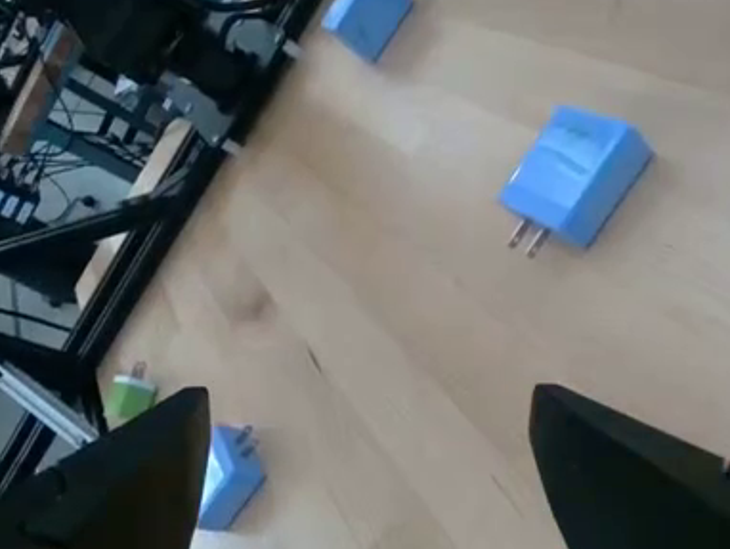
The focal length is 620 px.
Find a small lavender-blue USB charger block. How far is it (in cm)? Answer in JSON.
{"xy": [591, 155], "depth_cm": 28.0}
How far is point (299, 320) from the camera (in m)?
0.445
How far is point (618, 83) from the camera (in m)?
0.314
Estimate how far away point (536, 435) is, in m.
0.106
